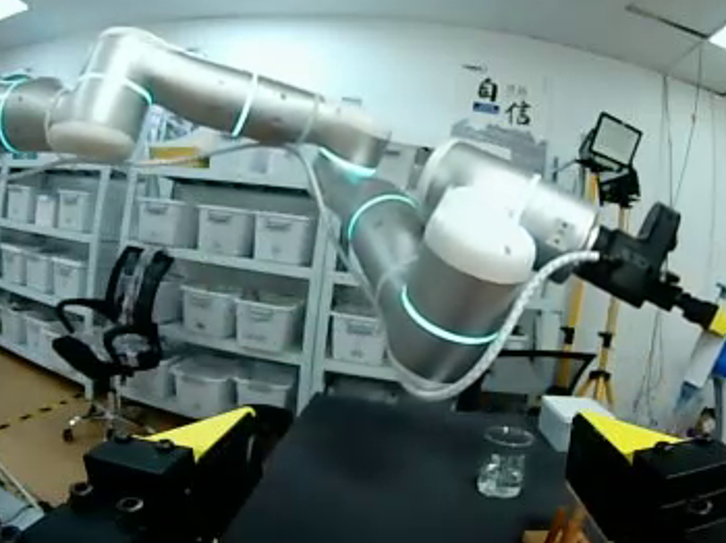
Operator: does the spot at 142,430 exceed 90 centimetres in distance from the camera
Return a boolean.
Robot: True
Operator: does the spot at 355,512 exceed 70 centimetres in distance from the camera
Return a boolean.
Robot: False
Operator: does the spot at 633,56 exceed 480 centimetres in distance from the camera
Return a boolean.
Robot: False
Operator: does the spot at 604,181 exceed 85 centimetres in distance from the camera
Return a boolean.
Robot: True
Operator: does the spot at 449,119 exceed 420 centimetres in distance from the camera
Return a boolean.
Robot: False
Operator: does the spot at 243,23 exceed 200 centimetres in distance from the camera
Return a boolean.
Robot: True
